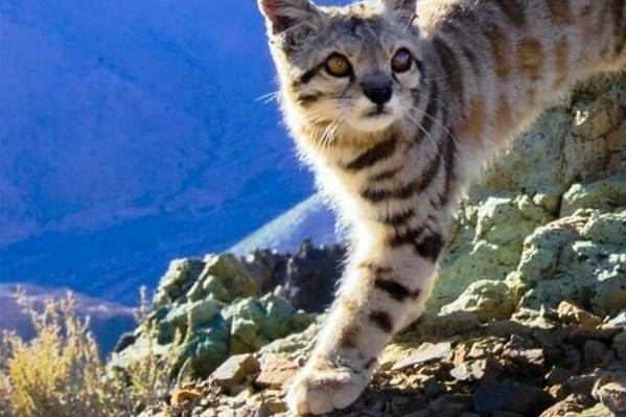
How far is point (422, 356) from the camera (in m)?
5.297
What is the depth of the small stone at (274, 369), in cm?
562.9
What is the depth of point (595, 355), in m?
4.785
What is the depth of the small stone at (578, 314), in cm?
523.8
